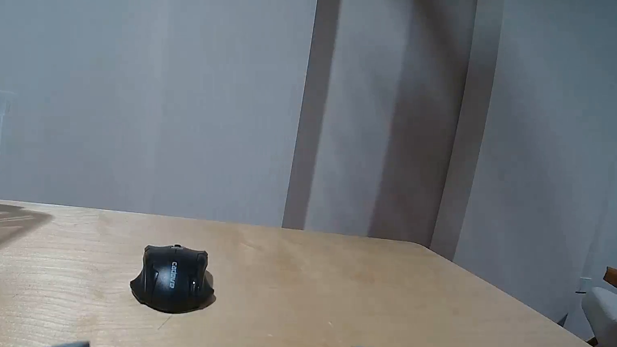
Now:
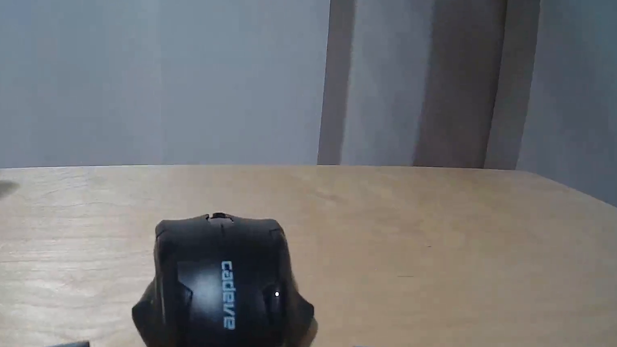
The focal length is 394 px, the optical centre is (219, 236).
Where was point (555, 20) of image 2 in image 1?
[503, 114]
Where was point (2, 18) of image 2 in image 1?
[26, 67]
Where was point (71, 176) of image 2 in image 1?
[87, 214]
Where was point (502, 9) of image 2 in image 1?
[458, 102]
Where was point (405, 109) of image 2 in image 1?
[364, 183]
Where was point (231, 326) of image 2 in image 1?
[170, 289]
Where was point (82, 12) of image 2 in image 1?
[96, 73]
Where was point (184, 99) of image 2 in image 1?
[174, 157]
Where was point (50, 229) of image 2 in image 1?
[78, 245]
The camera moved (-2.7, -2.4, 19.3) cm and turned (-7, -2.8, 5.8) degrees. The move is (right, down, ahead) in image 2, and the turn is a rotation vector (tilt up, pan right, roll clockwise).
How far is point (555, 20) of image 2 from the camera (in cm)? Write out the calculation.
Same point in image 1: (503, 114)
Lens distortion: too large to triangulate
Estimated depth ≈ 117.7 cm
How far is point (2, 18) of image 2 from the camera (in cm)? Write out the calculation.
Same point in image 1: (26, 67)
Lens distortion: too large to triangulate
Estimated depth ≈ 120.3 cm
